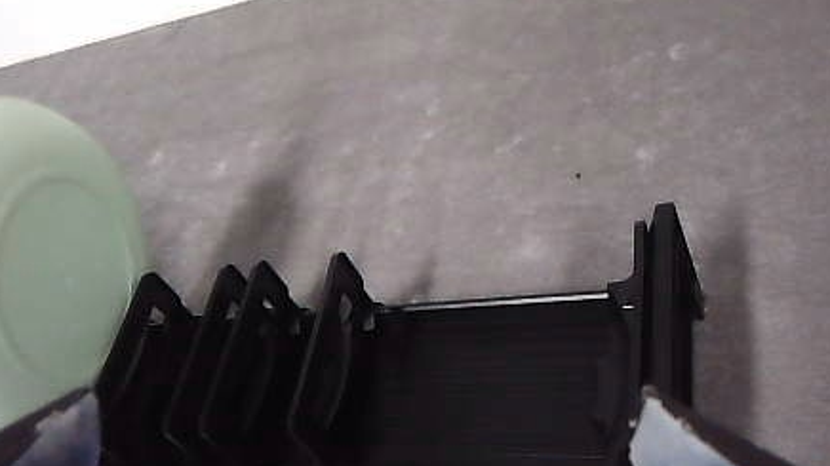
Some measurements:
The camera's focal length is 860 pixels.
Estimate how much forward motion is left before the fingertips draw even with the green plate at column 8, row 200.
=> 11.5 inches
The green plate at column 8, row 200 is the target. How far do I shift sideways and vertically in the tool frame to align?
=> Left 7.0 inches, then down 2.5 inches
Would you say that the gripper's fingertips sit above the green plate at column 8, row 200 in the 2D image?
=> No
